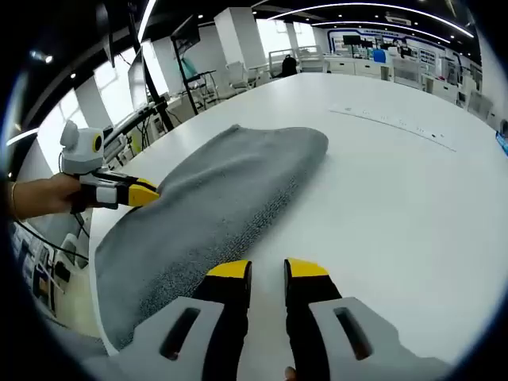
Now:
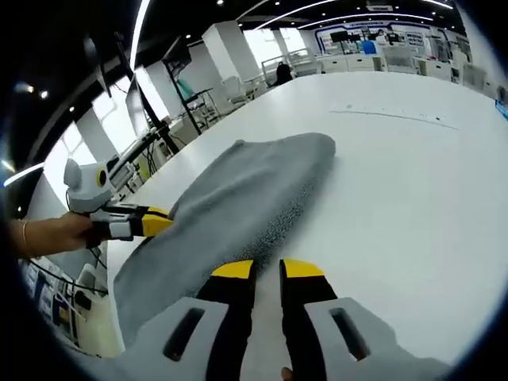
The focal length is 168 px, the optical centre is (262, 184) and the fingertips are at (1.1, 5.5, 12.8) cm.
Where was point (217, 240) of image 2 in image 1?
[205, 218]
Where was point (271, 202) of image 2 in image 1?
[260, 188]
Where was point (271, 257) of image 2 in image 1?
[256, 240]
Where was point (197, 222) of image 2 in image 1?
[185, 198]
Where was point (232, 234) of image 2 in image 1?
[221, 214]
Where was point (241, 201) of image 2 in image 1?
[231, 183]
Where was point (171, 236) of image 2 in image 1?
[157, 209]
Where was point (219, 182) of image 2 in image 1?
[211, 163]
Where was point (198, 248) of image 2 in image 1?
[186, 222]
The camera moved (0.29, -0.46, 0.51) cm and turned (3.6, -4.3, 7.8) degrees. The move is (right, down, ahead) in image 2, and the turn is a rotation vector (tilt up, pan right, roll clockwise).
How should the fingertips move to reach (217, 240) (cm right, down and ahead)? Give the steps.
In image 1: (205, 218)
Lens distortion: small
With the camera's turn undone = (205, 218) rotated by (-3.6, 4.3, -7.8) degrees = (224, 235)
Parallax in x = 224 - 217 = 7 px, too small to triangulate
Depth: about 14.9 cm
Right of the camera: about -4.2 cm
Down from the camera: about 5.2 cm
Offset = (right, down, depth) - fingertips = (-4.2, 5.2, 14.9) - (1.1, 5.5, 12.8) = (-5.3, -0.3, 2.1) cm
Would the fingertips close on that exact spot? no
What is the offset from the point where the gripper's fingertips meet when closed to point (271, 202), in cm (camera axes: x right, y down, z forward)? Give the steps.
In image 1: (260, 188)
Lens distortion: small
With the camera's turn undone = (260, 188) rotated by (-3.6, 4.3, -7.8) degrees = (274, 198)
Parallax in y = 198 - 202 = -4 px, too small to triangulate
Depth: about 15.1 cm
Right of the camera = (x - centre x) * depth / focal length = (271 - 262) * 15.1 / 168 = 0.8 cm
Down from the camera = (y - centre y) * depth / focal length = (202 - 184) * 15.1 / 168 = 1.6 cm
Offset = (right, down, depth) - fingertips = (0.8, 1.6, 15.1) - (1.1, 5.5, 12.8) = (-0.3, -3.9, 2.3) cm
Would the fingertips close on that exact spot? no
